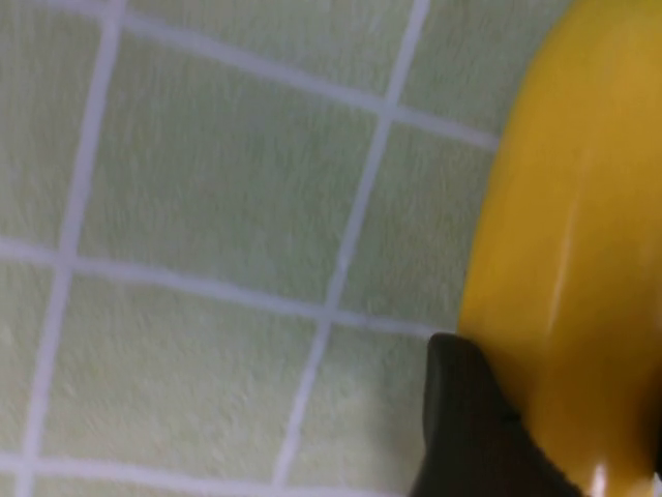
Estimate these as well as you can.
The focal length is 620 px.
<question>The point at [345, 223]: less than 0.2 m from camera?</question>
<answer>yes</answer>
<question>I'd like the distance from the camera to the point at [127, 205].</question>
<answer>10.6 cm</answer>
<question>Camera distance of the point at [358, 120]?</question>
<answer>11.1 cm</answer>
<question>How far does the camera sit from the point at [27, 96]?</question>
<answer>9.9 cm</answer>
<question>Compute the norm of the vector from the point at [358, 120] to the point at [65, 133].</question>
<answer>4.9 cm</answer>
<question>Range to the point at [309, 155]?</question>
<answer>11.0 cm</answer>
